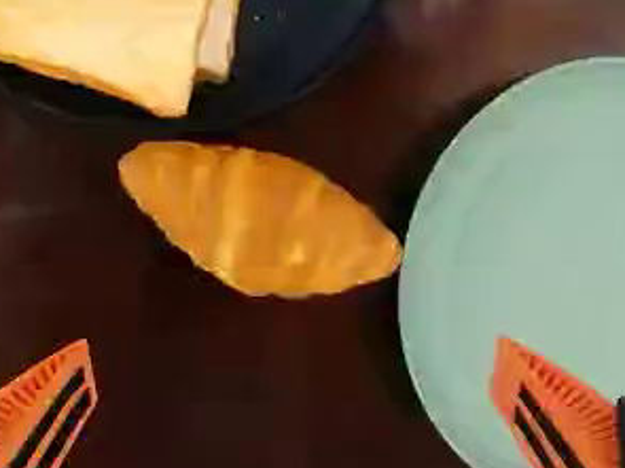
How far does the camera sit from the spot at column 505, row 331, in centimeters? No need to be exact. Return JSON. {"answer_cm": 29}
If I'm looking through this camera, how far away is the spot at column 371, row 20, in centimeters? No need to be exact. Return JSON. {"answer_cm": 25}
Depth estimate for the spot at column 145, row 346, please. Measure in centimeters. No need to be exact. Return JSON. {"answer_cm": 26}
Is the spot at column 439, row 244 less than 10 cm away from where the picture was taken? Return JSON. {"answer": false}
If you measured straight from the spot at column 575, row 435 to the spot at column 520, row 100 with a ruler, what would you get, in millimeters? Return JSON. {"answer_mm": 192}
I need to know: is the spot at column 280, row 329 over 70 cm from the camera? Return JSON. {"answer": false}
